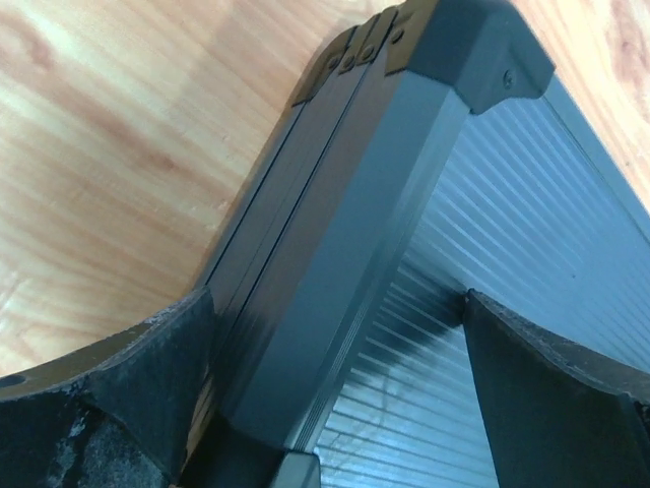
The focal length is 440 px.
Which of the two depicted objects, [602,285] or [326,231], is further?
[602,285]

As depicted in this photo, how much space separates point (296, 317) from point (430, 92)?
0.074 metres

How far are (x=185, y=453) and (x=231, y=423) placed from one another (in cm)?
1.9

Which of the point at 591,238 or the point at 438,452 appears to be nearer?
the point at 438,452

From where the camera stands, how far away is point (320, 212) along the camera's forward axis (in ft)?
0.420

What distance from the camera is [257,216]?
0.171 meters

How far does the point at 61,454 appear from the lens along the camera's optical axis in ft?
0.218

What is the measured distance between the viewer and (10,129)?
6.19 inches

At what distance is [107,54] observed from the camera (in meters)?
0.170

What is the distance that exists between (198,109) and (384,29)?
0.084 meters

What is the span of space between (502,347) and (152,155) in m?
0.150

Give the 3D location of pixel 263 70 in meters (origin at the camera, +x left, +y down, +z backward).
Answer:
(0.028, -0.079, -0.202)

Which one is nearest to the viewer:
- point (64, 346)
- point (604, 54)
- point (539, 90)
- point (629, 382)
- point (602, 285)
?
point (629, 382)

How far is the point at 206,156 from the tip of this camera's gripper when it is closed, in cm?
9.1

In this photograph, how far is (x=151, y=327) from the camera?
106mm

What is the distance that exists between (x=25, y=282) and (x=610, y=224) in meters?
0.242

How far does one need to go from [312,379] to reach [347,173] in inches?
2.26

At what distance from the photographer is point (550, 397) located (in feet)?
0.280

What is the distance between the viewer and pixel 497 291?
0.156 metres

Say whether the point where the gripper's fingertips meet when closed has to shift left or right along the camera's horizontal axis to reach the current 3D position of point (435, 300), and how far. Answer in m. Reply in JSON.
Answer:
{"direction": "right", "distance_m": 0.030}

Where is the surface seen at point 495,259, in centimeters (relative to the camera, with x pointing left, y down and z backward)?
(-6.1, 0.6, -15.4)

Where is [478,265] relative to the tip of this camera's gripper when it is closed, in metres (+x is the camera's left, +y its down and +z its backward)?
(-0.048, -0.011, 0.000)

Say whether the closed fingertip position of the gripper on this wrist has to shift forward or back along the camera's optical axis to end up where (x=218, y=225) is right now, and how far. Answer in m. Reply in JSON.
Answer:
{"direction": "forward", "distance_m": 0.050}

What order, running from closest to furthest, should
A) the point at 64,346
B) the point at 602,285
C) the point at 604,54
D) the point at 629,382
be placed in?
the point at 629,382, the point at 64,346, the point at 602,285, the point at 604,54

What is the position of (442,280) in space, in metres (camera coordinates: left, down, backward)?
(-0.038, 0.012, -0.141)

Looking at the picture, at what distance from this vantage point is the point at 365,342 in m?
0.127

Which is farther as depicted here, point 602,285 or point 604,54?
point 604,54
